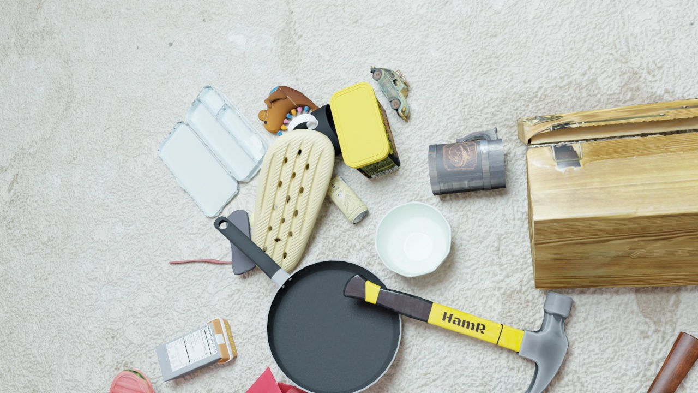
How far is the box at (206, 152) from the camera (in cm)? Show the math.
Edge pixels: (243, 116), (179, 185)
Physical size across the view ≈ 18.1 cm
Size in the image = √((243 − 179)² + (185 − 116)²) = 94 px
Focal length ≈ 500 px
Distance = focal length × physical size / size in the image = 500 × 18.1 / 94 = 96.3 cm
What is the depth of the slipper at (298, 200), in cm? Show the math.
Edge pixels: (315, 130), (273, 259)
Physical size across the view ≈ 22.8 cm
Size in the image = √((315 − 273)² + (259 − 130)²) = 136 px
Distance = focal length × physical size / size in the image = 500 × 22.8 / 136 = 83.8 cm
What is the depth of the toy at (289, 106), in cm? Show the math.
Edge pixels: (265, 129), (310, 99)
Physical size across the view ≈ 9.8 cm
Size in the image = √((310 − 265)² + (129 − 99)²) = 54 px
Distance = focal length × physical size / size in the image = 500 × 9.8 / 54 = 90.7 cm
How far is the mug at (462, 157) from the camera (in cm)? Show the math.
Edge pixels: (428, 168), (504, 158)
Physical size across the view ≈ 11.8 cm
Size in the image = √((504 − 428)² + (168 − 158)²) = 77 px
Distance = focal length × physical size / size in the image = 500 × 11.8 / 77 = 76.6 cm
